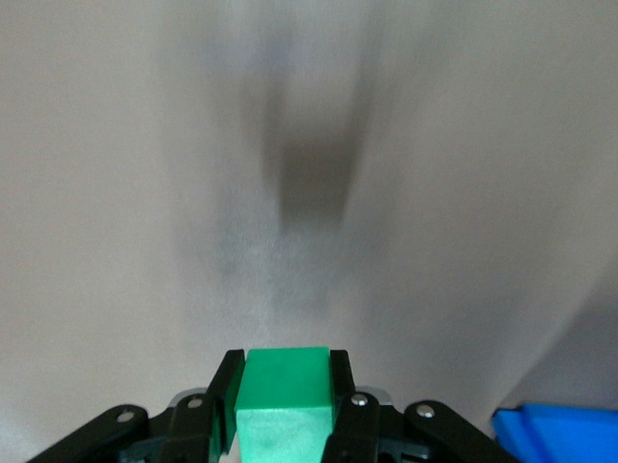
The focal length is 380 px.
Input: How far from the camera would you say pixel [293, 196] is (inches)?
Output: It's 8.7 in away.
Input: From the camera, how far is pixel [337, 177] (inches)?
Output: 8.5 in.
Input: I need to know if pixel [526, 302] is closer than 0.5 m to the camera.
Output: yes
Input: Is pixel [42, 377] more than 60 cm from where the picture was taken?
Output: no
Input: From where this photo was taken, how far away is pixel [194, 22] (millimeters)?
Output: Somewhere near 175 mm.
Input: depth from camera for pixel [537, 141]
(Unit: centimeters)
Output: Roughly 21.0 cm from the viewpoint.
